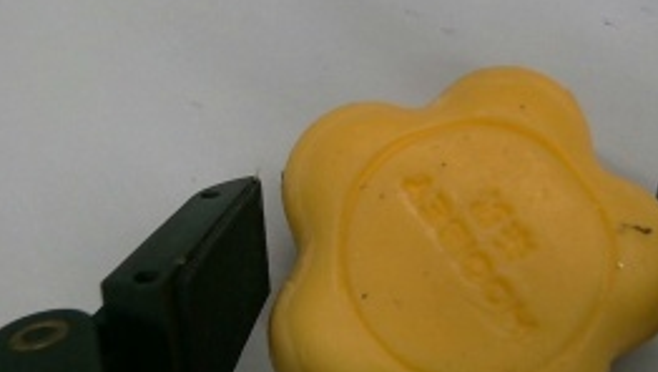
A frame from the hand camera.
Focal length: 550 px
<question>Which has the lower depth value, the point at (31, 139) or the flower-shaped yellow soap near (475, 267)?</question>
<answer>The flower-shaped yellow soap near (475, 267).</answer>
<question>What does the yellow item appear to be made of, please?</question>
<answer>Possibly soap</answer>
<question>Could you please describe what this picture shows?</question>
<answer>A yellow, flower-shaped object that looks like a bar of soap, with embossed lettering inside a round outline, lies on a pale surface beside a dark gripper finger.</answer>
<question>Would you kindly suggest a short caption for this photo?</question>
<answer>Gripper beside a yellow flower-shaped object</answer>
